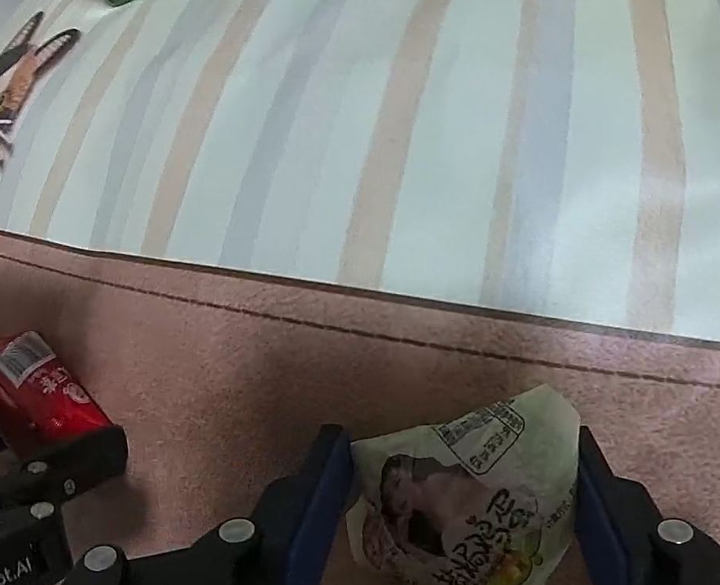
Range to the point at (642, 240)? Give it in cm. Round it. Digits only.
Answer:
9
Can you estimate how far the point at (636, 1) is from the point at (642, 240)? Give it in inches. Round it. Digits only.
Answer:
3
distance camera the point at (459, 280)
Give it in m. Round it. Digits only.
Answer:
0.11
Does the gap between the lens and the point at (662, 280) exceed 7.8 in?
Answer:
no
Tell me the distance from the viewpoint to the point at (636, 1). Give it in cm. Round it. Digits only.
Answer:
11
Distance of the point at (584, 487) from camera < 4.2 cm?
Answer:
no
